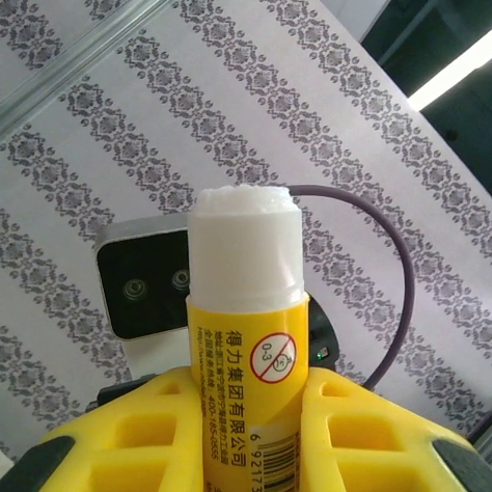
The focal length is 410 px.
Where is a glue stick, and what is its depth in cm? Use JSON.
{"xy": [247, 304], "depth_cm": 7.3}
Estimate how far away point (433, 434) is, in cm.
6.5
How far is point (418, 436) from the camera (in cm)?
6.6
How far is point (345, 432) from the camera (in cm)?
7.2
